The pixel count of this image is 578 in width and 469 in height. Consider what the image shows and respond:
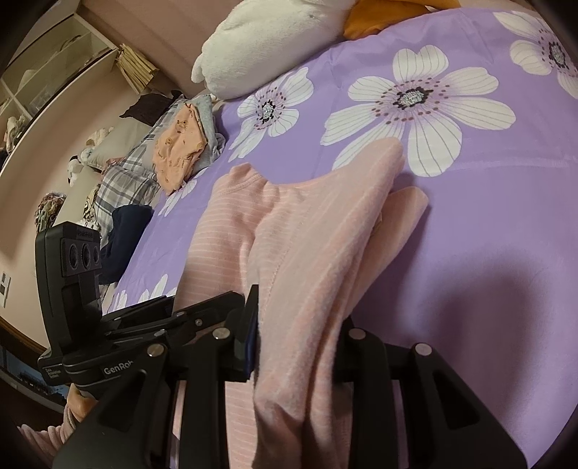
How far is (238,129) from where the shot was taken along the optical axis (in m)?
0.495

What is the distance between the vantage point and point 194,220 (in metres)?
0.372

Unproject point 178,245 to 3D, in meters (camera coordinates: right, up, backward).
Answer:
(-0.200, -0.017, -0.361)

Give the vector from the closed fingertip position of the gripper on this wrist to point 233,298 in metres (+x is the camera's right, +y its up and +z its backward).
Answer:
(-0.042, -0.008, -0.022)

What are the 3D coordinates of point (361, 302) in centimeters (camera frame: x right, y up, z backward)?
(4.4, -4.1, -12.8)

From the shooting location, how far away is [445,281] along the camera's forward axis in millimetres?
100

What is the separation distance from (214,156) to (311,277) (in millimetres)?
504

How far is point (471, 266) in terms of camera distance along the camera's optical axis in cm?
9.3

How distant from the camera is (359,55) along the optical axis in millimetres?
252

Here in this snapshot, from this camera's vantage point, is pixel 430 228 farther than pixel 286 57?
No

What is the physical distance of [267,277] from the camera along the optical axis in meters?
0.124

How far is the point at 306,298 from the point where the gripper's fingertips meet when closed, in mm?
42

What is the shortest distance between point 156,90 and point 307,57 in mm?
1548

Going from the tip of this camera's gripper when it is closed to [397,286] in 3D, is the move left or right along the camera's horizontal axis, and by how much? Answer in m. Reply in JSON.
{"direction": "right", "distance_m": 0.062}

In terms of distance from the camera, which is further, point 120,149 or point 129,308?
point 120,149

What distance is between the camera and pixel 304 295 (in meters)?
0.091

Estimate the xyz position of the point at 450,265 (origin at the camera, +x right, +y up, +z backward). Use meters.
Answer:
(0.091, -0.017, -0.102)

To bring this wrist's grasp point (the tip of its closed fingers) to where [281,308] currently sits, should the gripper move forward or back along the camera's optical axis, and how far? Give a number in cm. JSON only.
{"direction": "back", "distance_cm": 3.5}

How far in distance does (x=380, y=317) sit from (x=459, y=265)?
55 millimetres

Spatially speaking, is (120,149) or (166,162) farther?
(120,149)

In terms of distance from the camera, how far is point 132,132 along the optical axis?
1.011 m

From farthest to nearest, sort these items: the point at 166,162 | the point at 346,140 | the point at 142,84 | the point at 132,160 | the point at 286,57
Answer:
the point at 142,84, the point at 132,160, the point at 166,162, the point at 286,57, the point at 346,140

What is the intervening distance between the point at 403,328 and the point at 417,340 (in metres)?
0.011

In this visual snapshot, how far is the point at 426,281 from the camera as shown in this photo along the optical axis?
0.108 metres

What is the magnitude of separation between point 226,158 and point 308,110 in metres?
0.215

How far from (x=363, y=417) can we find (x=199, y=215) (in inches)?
14.90

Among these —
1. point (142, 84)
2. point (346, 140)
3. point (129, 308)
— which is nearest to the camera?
point (129, 308)
